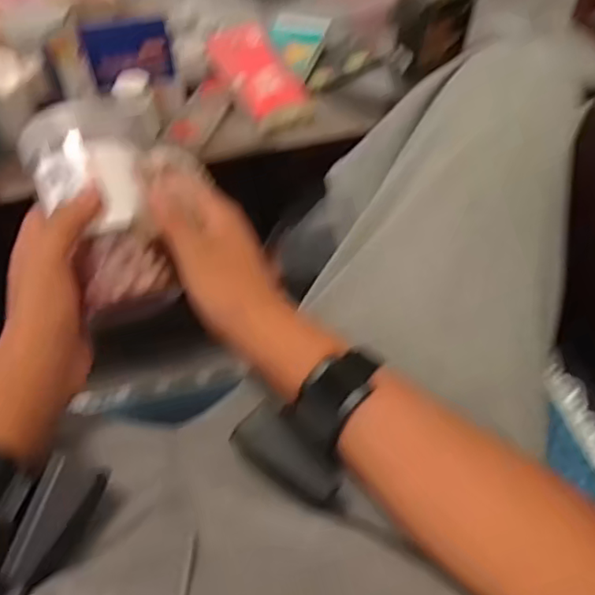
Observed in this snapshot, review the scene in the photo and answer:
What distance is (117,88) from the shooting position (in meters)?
0.66

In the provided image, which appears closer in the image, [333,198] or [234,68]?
[333,198]

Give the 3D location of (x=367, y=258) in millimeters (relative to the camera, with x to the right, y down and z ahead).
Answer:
(53, -29, 449)

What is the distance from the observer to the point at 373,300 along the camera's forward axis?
1.404 feet

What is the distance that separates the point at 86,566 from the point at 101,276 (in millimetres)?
177

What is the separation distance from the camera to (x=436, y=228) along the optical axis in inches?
17.09

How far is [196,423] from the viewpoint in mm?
427

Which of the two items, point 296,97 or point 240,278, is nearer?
point 240,278

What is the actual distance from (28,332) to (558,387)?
1.488 ft

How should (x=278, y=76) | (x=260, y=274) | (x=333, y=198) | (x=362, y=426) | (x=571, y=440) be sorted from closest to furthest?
(x=362, y=426) → (x=260, y=274) → (x=571, y=440) → (x=333, y=198) → (x=278, y=76)

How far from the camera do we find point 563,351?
56.1cm

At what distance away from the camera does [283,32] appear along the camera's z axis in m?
0.81

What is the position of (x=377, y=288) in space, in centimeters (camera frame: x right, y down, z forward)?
(5.8, -0.7, 43.1)

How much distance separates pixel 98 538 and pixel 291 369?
0.15 meters

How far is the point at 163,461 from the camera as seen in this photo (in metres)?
0.40

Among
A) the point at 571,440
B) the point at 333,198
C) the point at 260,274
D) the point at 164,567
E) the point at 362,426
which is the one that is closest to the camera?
the point at 164,567

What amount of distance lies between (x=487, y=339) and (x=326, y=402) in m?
0.13

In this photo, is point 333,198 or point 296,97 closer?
point 333,198

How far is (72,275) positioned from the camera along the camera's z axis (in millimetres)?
387

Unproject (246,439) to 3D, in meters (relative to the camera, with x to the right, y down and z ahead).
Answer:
(-0.033, 0.090, 0.380)

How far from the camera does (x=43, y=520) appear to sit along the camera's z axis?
1.087 ft

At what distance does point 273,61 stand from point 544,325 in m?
0.49

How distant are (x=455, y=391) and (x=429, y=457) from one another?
3.40 inches
